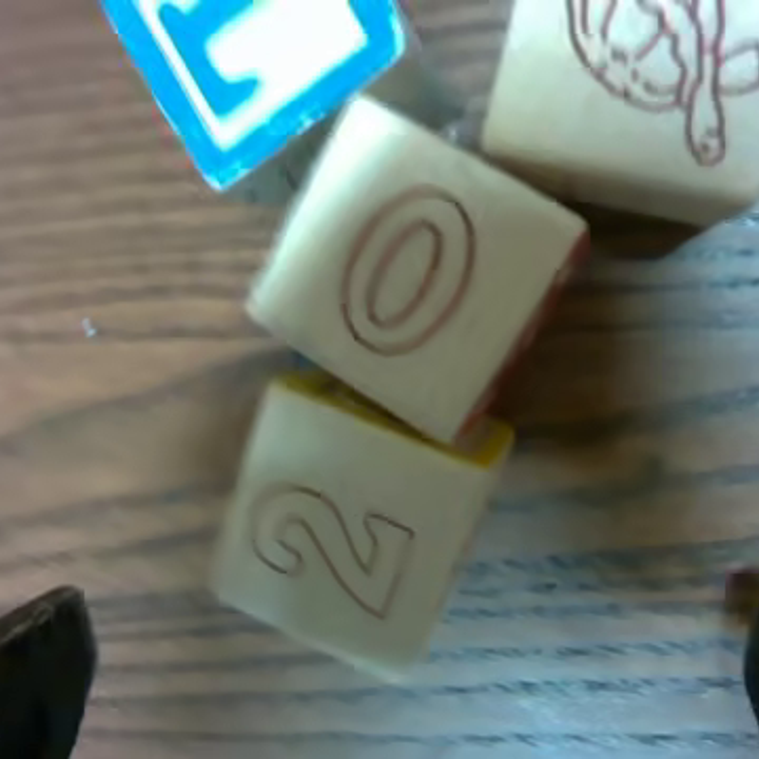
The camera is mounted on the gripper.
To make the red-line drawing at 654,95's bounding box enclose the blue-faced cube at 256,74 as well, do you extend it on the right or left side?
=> Left
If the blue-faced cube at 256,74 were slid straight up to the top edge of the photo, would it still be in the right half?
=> No
